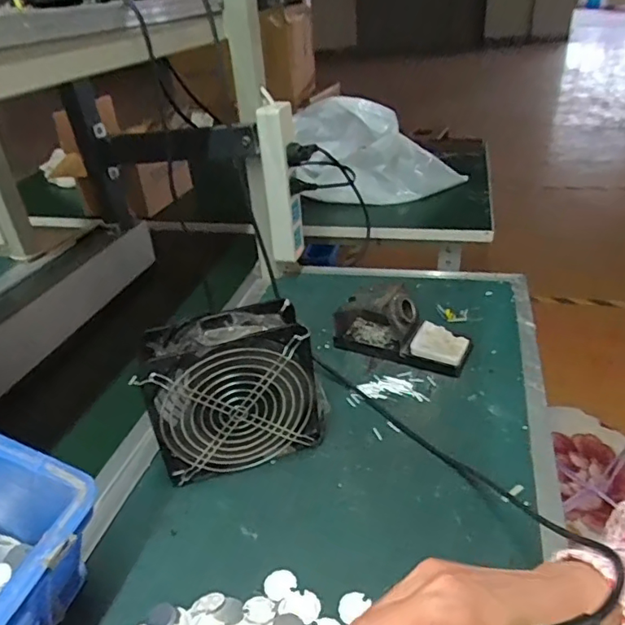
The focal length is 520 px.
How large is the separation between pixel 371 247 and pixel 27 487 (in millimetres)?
747

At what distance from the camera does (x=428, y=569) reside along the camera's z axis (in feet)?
0.87

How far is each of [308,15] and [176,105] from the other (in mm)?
1800

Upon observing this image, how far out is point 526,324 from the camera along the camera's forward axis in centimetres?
67.1

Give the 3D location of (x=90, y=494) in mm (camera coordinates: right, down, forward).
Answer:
(-152, 124, 357)

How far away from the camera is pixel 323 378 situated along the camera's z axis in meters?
0.61

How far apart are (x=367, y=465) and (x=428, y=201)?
71.8 cm

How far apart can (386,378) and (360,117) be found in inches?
23.13

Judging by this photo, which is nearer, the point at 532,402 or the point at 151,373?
the point at 151,373

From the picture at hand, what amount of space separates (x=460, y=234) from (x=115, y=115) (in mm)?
802

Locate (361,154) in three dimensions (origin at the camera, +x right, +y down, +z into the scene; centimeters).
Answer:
(9.5, -30.4, 100.3)

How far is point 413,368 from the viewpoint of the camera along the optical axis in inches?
24.30

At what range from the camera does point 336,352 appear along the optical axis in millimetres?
653

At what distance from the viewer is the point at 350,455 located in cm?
51.5

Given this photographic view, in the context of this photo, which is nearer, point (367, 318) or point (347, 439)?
point (347, 439)

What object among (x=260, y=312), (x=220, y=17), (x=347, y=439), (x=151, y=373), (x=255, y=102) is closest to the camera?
(x=151, y=373)

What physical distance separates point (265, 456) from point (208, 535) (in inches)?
3.46

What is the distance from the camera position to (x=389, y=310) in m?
0.61

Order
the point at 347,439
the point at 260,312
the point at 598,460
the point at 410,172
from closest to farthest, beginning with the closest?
1. the point at 260,312
2. the point at 347,439
3. the point at 598,460
4. the point at 410,172

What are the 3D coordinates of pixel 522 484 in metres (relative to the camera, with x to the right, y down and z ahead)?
(0.189, 0.155, 0.470)

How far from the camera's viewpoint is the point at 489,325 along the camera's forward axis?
66.7cm

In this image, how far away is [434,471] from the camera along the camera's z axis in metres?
0.49

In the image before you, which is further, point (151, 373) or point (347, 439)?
point (347, 439)
